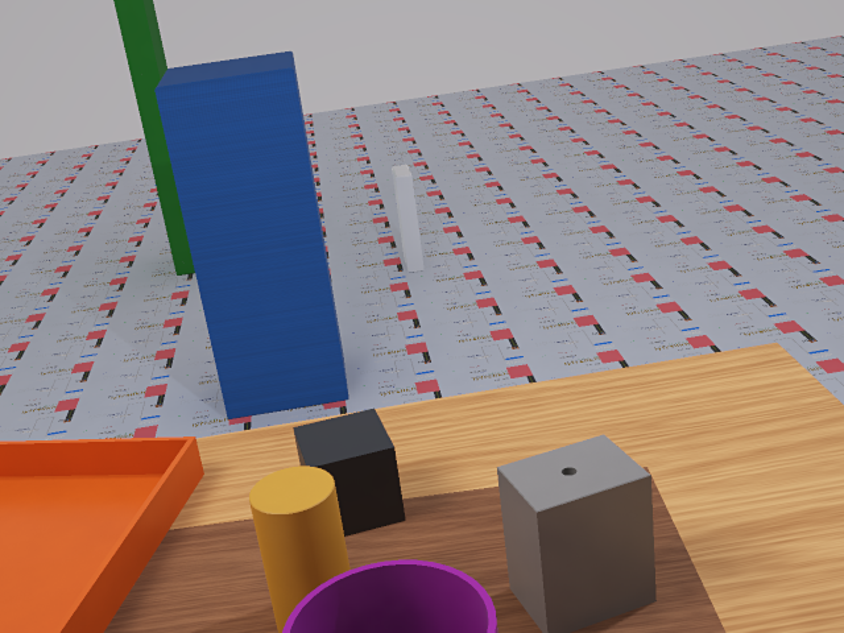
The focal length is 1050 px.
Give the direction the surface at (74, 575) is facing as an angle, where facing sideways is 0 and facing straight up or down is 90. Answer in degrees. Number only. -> 90
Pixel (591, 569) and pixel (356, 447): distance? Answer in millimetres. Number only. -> 163
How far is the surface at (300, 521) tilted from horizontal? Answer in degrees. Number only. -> 90
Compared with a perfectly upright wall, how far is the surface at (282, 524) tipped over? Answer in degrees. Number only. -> 0
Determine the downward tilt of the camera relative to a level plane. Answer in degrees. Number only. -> 23
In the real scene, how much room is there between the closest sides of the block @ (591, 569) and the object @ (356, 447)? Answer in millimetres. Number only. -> 92
